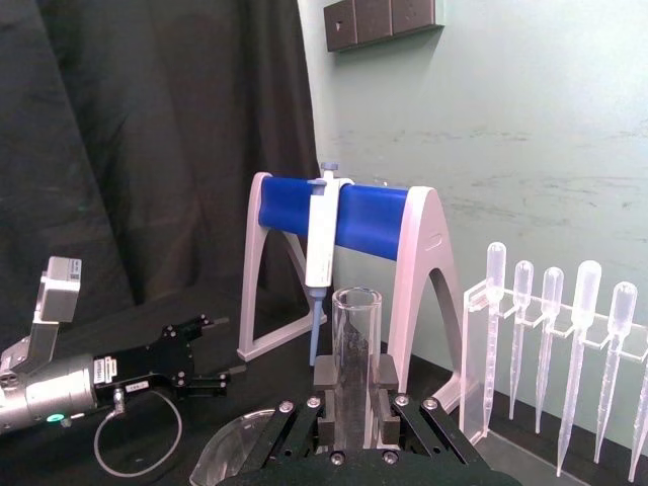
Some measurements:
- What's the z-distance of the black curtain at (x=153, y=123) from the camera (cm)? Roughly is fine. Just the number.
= 77
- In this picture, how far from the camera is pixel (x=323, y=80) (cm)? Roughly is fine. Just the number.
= 93
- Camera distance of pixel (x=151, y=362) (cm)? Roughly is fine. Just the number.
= 42
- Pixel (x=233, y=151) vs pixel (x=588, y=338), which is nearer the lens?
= pixel (x=588, y=338)
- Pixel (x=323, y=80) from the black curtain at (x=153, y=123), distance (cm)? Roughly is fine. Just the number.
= 39
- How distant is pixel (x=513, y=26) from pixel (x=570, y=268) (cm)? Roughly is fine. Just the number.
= 40
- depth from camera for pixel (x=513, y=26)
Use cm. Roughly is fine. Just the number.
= 61
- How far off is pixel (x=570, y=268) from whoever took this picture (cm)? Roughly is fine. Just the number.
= 67
